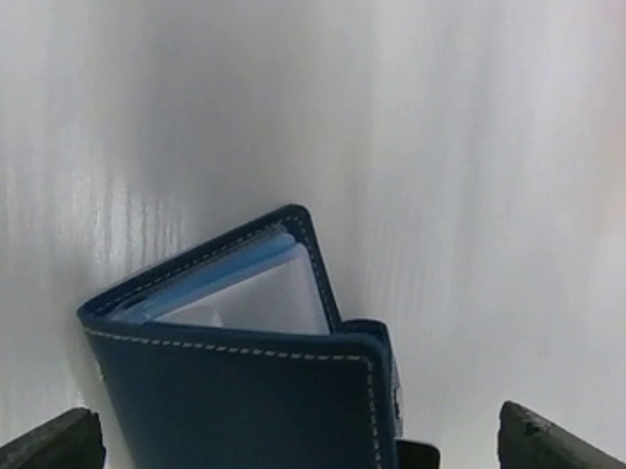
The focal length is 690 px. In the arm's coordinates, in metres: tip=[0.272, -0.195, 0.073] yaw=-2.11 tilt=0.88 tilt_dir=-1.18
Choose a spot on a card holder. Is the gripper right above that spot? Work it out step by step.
Card holder: at (260, 432)
Spot straight below the gripper: (296, 424)
Error right in the picture ≈ -0.006 m
Error up in the picture ≈ -0.002 m
Picture right, in the arm's axes = (cos(yaw), sin(yaw)) = (cos(-2.11), sin(-2.11)) = (-0.513, -0.858)
Picture up, in the arm's axes = (-sin(yaw), cos(yaw)) = (0.858, -0.513)
Move = error right * picture right + error up * picture up = -0.006 * (-0.513, -0.858) + (-0.002) * (0.858, -0.513) = (0.001, 0.006) m
Target = tip + move = (0.272, -0.195) + (0.001, 0.006) = (0.273, -0.189) m
Distance to move = sqrt(0.001^2 + 0.006^2) = 0.006 m
Lined up (within 0.02 m)? 0.006 < 0.02, so yes
